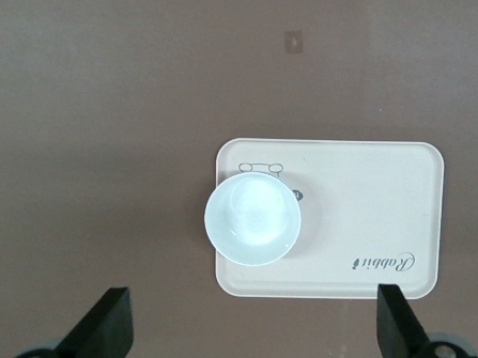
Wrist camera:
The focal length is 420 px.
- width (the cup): 11.8 cm
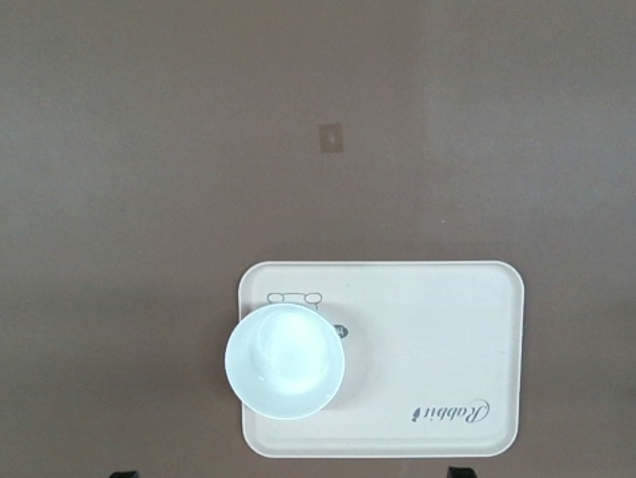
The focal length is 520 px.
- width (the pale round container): 11.8 cm
